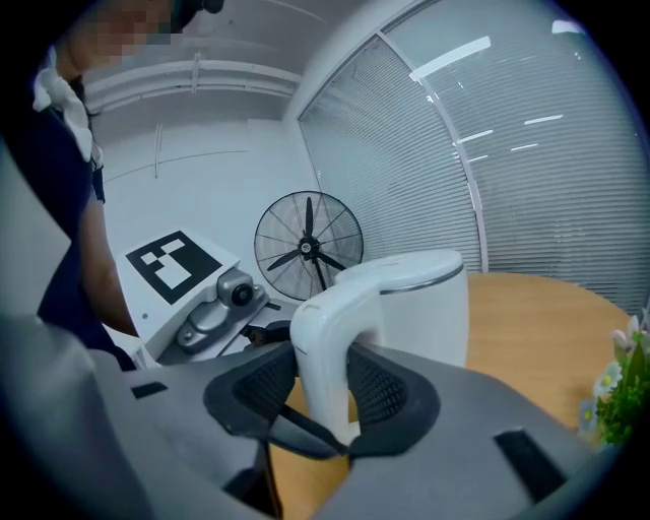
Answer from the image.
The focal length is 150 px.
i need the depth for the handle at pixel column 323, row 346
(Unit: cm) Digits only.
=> 7.9
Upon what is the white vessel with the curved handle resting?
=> A wooden table
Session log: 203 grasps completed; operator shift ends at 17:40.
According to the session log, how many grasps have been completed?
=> A total of 203 grasps have been completed.
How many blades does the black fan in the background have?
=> The fan has three blades.
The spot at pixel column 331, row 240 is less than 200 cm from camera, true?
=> Yes.
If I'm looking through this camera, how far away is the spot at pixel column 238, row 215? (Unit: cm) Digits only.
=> 102.0
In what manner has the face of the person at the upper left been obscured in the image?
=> By pixelation
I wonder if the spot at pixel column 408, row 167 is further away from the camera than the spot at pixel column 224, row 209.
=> No.
